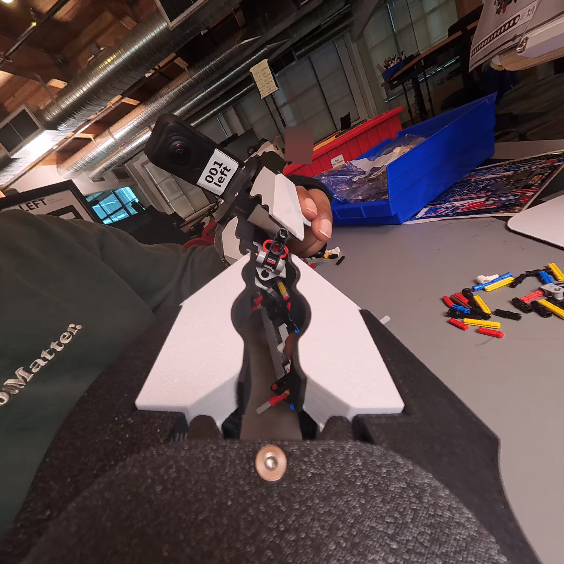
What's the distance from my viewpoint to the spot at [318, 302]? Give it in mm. 98 mm.
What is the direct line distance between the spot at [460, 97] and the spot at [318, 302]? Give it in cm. 378.7 cm.
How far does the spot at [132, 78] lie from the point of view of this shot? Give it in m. 3.252 m.
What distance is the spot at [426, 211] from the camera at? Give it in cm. 44.0 cm.
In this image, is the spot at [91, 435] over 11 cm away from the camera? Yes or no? No.
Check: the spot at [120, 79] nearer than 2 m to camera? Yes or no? No.
